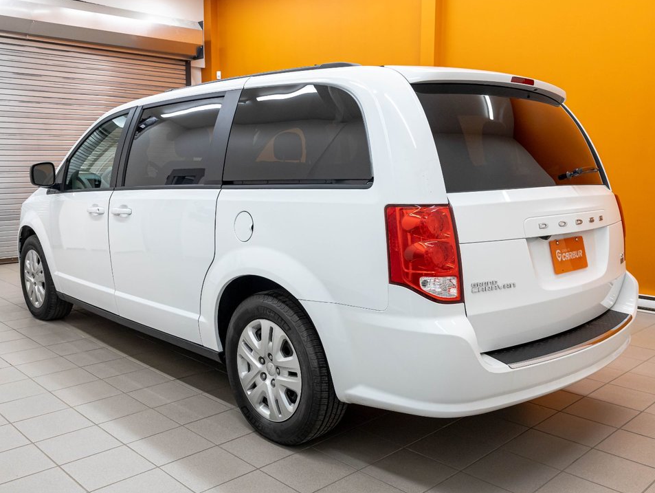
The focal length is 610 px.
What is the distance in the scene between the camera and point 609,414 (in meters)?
2.97

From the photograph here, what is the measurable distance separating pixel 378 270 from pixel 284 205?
0.55m

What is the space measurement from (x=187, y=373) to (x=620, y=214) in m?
2.46

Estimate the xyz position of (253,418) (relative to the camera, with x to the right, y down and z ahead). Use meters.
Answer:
(-0.32, 0.76, 2.69)

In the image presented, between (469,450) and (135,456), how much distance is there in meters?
1.40

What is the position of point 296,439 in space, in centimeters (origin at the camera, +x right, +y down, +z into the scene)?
(-13, 79, 252)

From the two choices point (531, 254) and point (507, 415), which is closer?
point (531, 254)

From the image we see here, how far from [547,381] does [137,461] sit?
1635 millimetres

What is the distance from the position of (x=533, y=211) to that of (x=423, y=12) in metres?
4.72

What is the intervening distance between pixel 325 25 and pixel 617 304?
19.7ft

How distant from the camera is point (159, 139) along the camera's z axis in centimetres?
326

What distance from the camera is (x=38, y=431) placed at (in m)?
2.77

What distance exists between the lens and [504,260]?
2.12 meters

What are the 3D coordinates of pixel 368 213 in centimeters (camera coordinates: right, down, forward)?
(15, -12, 215)

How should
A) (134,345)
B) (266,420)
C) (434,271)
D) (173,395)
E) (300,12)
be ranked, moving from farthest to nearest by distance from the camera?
1. (300,12)
2. (134,345)
3. (173,395)
4. (266,420)
5. (434,271)

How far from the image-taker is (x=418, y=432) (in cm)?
275

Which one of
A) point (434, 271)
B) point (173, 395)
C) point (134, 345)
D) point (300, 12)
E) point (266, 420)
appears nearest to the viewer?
point (434, 271)

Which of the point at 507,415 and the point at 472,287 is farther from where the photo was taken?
the point at 507,415

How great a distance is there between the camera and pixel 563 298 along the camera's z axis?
2.30 meters

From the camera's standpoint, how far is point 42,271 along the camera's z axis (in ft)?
14.7

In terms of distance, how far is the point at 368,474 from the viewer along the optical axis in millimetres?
2385

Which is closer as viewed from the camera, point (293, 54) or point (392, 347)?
point (392, 347)

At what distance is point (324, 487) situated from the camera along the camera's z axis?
2282mm
